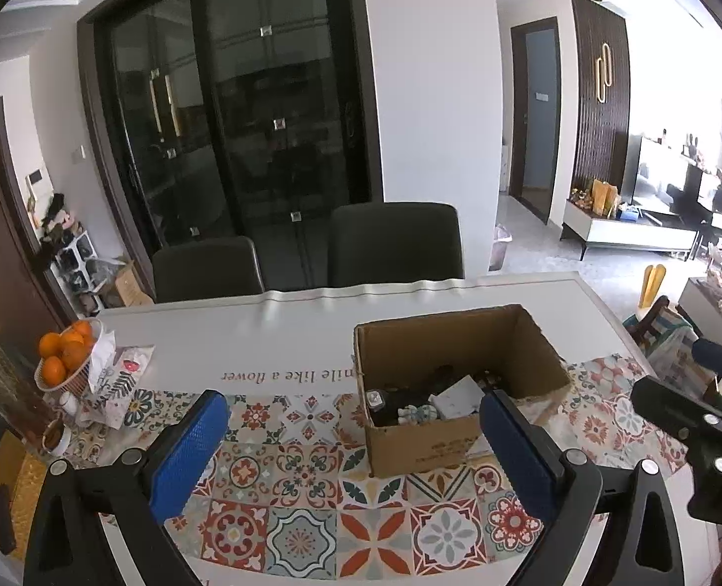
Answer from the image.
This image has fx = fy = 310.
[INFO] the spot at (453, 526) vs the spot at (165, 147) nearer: the spot at (453, 526)
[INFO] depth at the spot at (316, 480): 35.9 cm
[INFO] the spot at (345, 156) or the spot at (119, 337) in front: the spot at (119, 337)
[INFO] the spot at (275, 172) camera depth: 144.8 cm
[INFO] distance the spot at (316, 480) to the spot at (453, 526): 19.5 cm
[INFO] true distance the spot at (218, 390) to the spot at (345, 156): 126.0 cm
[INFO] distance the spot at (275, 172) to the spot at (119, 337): 111.8 cm
